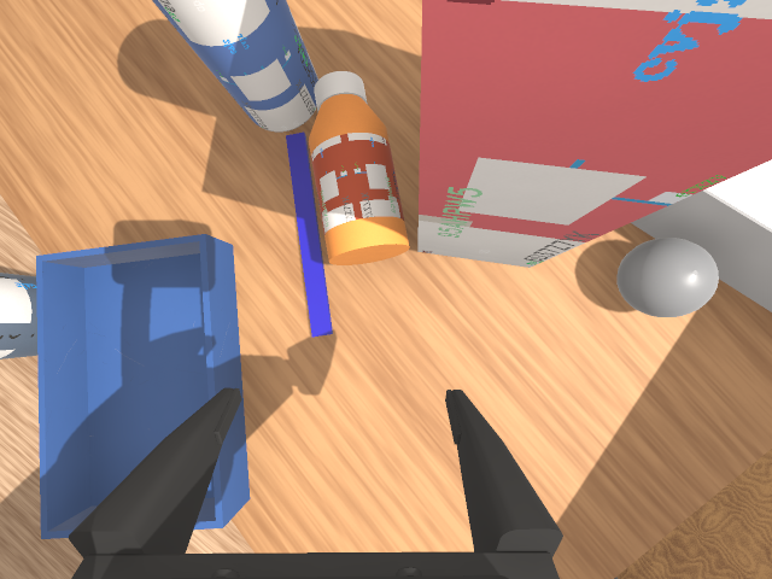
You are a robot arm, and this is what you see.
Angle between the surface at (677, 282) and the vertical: 67 degrees
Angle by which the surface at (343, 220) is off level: 21 degrees
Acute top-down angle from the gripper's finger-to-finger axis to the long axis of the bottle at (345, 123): 79 degrees
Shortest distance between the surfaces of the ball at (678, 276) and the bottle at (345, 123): 116 mm
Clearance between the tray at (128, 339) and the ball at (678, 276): 228 mm
